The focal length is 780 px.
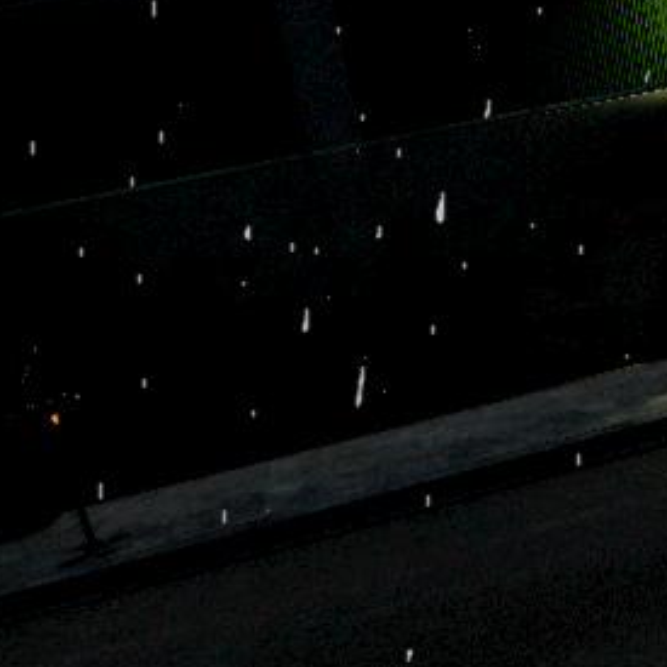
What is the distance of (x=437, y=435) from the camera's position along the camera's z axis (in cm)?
1252

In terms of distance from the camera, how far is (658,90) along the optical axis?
14.2 meters

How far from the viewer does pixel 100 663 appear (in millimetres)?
7512

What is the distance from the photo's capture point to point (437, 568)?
757 centimetres

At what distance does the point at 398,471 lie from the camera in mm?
10792

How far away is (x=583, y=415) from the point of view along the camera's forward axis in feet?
37.1
